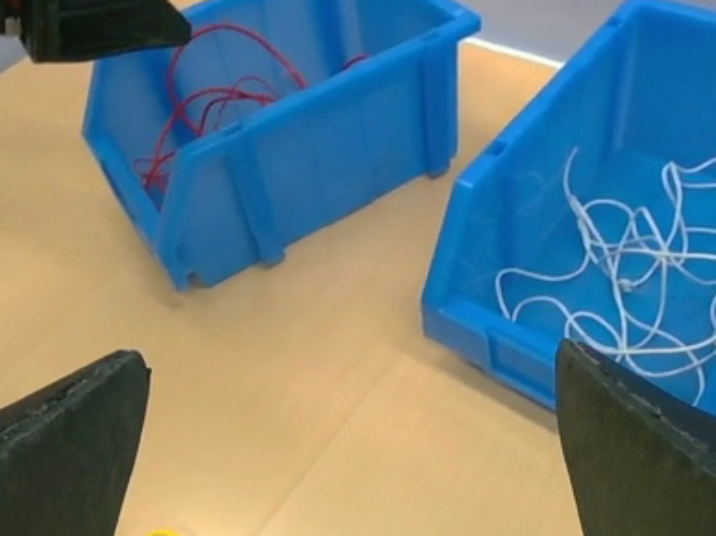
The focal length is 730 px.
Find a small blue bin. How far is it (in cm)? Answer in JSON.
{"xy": [389, 121], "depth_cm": 46.6}
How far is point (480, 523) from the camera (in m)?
0.35
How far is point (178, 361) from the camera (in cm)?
43.8
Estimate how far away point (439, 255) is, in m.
0.37
